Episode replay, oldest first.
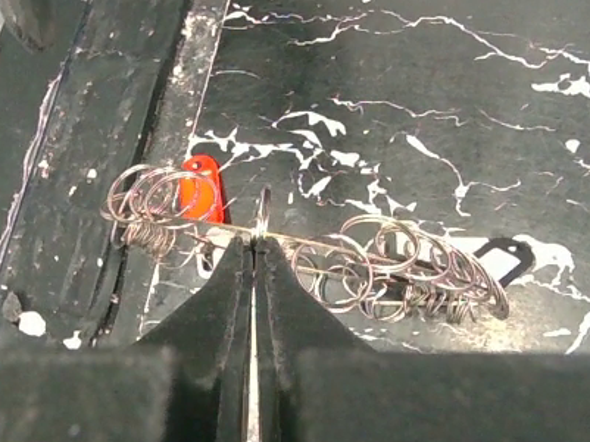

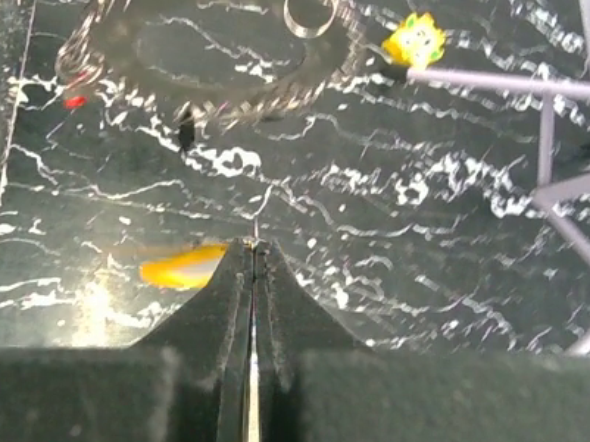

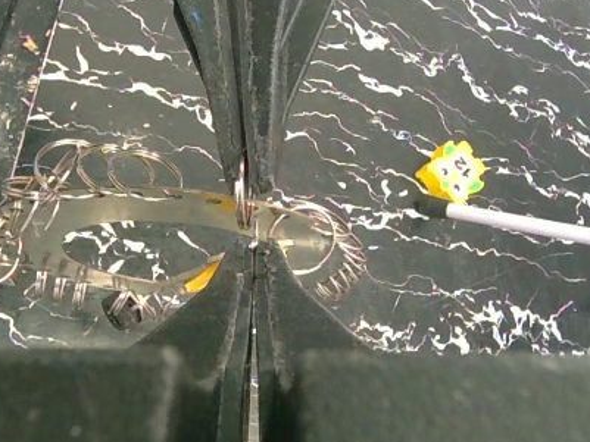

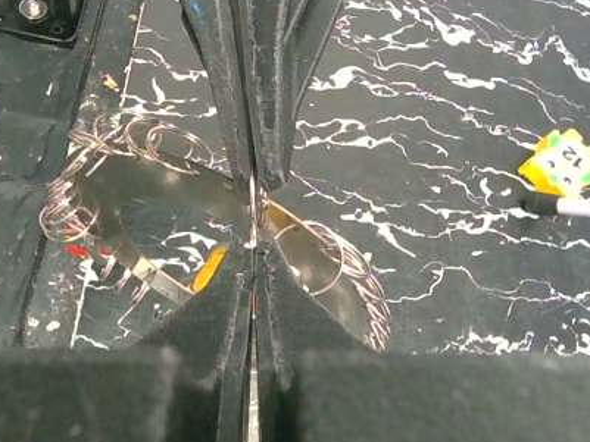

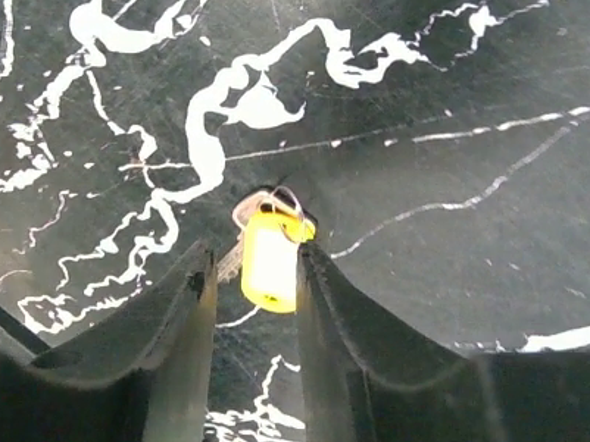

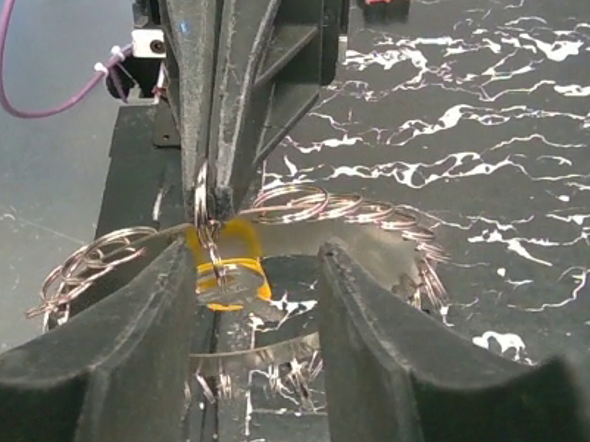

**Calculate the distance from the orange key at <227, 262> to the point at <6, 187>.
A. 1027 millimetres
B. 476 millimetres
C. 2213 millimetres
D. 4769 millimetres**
B. 476 millimetres

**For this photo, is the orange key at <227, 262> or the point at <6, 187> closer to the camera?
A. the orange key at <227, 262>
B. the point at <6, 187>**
A. the orange key at <227, 262>

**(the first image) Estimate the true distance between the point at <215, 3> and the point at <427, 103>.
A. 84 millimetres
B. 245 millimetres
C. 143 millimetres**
C. 143 millimetres

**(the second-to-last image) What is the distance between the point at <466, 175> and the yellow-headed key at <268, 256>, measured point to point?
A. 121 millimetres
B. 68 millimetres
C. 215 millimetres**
B. 68 millimetres

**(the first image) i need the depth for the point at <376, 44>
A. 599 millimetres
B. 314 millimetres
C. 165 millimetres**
B. 314 millimetres

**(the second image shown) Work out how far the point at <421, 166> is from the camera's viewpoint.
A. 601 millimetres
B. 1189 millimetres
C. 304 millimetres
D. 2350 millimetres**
A. 601 millimetres

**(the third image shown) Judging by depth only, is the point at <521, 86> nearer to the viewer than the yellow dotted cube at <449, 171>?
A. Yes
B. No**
B. No

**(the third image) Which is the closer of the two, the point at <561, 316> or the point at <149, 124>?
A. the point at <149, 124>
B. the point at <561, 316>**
A. the point at <149, 124>

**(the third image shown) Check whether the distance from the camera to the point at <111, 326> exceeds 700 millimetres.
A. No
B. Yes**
A. No

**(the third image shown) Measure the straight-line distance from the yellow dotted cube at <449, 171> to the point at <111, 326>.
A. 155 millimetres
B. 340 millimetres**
B. 340 millimetres

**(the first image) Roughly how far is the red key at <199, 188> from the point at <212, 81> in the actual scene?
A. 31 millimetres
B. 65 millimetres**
B. 65 millimetres

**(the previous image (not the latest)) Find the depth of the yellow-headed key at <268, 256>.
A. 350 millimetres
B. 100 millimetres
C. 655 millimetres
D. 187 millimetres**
D. 187 millimetres

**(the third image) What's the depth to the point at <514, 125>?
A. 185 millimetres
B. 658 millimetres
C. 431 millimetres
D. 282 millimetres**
B. 658 millimetres

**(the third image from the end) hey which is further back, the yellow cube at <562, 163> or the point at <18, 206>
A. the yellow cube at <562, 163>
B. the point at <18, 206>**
A. the yellow cube at <562, 163>

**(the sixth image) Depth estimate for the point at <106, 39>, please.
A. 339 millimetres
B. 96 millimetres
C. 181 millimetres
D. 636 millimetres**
D. 636 millimetres

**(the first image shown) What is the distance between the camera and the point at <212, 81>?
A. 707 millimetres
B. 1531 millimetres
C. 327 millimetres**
C. 327 millimetres

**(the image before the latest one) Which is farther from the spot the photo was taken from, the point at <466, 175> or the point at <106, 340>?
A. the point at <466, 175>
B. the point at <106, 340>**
A. the point at <466, 175>

